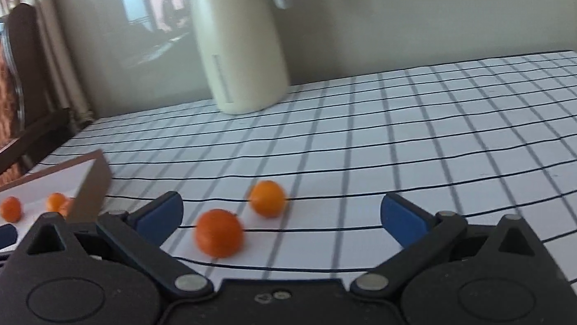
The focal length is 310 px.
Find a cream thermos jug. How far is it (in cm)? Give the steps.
Position in the image: (240, 53)
Opposite edges: (196, 36), (272, 19)
Size in pixels = √((272 − 196)² + (36 − 19)²) = 78 px
Actual size ≈ 12.5 cm
Depth = focal length × actual size ÷ size in pixels = 310 × 12.5 ÷ 78 = 49.7 cm
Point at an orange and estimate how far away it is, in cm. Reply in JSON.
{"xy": [218, 232], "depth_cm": 21.2}
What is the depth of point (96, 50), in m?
0.685
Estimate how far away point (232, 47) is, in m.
0.450
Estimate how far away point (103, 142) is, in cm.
54.7
